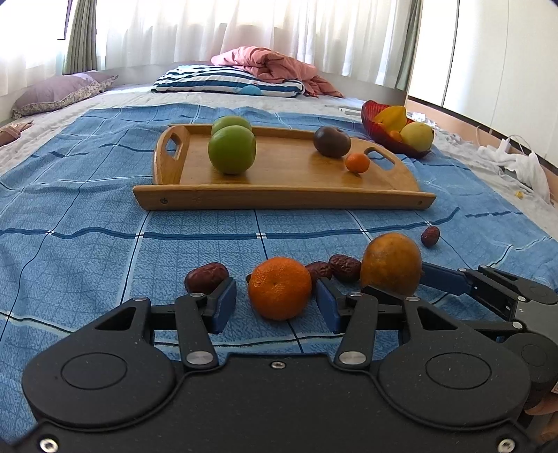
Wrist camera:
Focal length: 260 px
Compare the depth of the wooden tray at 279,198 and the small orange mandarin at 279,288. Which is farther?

The wooden tray

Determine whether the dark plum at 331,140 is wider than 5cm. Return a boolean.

True

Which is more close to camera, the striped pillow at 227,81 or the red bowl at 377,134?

The red bowl

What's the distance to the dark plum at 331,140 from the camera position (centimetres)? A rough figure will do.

~40cm

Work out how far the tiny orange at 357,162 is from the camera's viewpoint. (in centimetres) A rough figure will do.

~35cm

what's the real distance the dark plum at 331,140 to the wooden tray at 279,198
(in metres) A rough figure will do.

~0.19m

